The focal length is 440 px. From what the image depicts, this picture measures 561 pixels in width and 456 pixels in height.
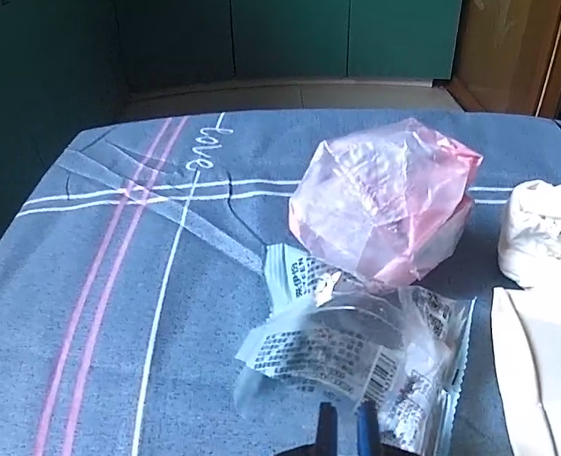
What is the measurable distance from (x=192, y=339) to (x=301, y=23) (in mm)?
1520

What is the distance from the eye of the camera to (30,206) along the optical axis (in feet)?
0.892

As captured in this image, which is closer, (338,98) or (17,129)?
(17,129)

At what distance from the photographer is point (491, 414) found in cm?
14.1

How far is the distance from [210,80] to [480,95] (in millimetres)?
985

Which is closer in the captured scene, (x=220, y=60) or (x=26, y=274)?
(x=26, y=274)

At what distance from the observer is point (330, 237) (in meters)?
0.180

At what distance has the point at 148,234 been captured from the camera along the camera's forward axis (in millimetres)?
235

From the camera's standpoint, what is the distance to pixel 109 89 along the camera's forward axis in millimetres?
1386

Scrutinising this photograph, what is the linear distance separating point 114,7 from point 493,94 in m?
1.349

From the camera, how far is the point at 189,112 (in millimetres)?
1499

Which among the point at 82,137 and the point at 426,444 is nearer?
the point at 426,444

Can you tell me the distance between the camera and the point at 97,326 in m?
0.188

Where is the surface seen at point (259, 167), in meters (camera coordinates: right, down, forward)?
(-0.014, -0.039, 0.278)

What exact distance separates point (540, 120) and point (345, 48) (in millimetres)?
1345

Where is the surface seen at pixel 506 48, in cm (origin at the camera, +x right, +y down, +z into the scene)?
(67.2, -59.9, 116.2)

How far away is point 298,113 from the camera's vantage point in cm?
33.9
